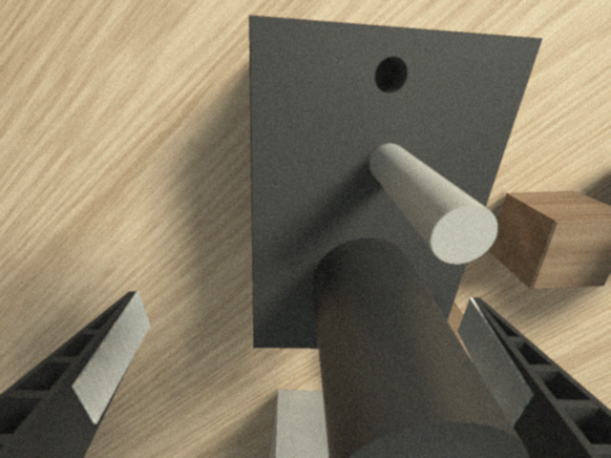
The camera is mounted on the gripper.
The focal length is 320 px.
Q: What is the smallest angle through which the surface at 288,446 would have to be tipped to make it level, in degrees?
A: Around 90 degrees.
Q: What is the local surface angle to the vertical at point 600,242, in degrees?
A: Around 90 degrees.
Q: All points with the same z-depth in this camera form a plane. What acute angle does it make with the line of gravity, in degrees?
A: Around 63 degrees.
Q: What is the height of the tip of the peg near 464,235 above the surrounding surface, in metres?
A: Around 0.04 meters.
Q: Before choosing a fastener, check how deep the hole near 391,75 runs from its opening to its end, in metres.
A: Around 0.01 meters.
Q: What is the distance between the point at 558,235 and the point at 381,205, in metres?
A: Around 0.10 meters.
